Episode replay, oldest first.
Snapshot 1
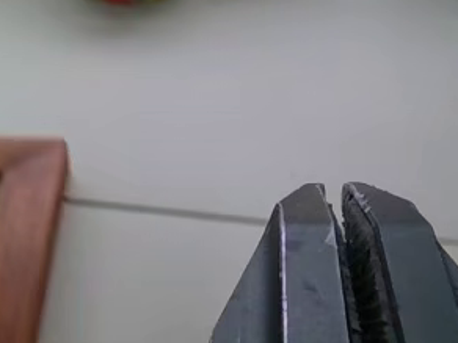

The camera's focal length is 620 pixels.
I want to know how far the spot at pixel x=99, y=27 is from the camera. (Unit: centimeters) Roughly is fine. approx. 30 cm
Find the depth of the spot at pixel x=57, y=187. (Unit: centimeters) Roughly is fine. approx. 20 cm
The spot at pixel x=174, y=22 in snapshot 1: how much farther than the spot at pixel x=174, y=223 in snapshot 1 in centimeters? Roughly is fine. approx. 10 cm
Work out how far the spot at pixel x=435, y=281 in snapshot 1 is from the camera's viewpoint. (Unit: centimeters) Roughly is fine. approx. 7 cm
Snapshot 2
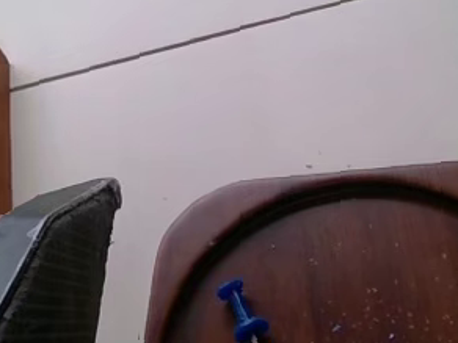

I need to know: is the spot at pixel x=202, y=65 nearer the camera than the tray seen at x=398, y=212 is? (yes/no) no
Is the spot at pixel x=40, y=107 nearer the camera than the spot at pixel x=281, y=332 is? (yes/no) no
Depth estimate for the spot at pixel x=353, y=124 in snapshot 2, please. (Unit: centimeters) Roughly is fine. approx. 17 cm
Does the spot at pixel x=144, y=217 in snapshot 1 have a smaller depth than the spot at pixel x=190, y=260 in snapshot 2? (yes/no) no
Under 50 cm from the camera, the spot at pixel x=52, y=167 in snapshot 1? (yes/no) yes
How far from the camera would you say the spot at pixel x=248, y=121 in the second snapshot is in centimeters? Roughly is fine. approx. 18 cm
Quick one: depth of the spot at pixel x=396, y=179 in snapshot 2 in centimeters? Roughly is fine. approx. 15 cm
